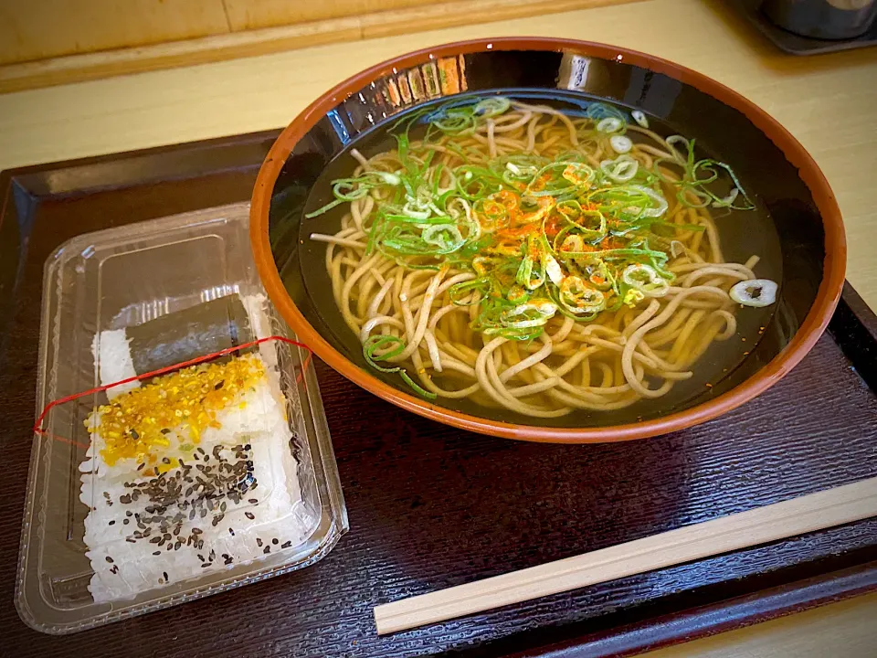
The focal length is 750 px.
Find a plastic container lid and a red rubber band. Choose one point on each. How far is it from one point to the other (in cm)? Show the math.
Plastic container lid: pixel (169, 430), depth ≈ 26.6 cm
Red rubber band: pixel (157, 374), depth ≈ 28.3 cm
Offset in the image plane ≈ 2.2 cm
Depth offset = 28.3 − 26.6 = 1.7 cm
Distance = √(offset in the image plane² + depth offset²) = √(2.2² + 1.7²) = 2.8 cm
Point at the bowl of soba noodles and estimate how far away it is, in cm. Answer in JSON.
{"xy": [547, 239], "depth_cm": 28.8}
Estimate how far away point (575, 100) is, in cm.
33.6
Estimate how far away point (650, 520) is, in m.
0.256
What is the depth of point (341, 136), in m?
0.312
